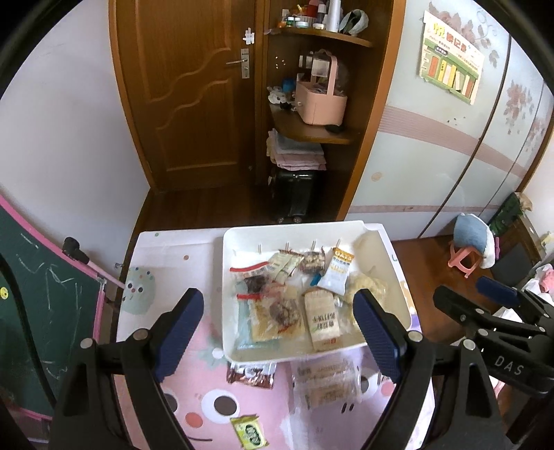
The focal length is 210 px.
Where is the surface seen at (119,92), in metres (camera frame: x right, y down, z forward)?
(-0.960, -0.875, 0.816)

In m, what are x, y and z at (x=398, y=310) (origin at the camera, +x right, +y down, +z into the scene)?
(0.226, 0.141, 0.329)

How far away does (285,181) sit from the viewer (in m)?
1.13

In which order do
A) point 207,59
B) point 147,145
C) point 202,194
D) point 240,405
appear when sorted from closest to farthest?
point 240,405 → point 207,59 → point 147,145 → point 202,194

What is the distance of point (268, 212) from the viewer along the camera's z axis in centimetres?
144.0

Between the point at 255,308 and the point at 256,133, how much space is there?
3.950 ft

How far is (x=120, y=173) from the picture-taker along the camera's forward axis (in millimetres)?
1029

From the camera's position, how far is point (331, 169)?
100.9 centimetres

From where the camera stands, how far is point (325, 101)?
71.0 cm

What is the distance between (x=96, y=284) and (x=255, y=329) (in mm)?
547

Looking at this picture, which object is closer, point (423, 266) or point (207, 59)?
point (207, 59)

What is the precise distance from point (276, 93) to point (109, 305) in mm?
1360

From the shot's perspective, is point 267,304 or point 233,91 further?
point 233,91

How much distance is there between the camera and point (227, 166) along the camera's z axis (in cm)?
145.5

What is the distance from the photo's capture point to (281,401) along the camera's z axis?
0.29 metres

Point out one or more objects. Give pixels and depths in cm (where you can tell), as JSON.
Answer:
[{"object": "small table", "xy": [162, 249], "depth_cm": 46.4}, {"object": "green chalkboard", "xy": [37, 311]}]

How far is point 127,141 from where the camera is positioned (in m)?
1.06

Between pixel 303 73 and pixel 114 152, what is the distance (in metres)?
1.20
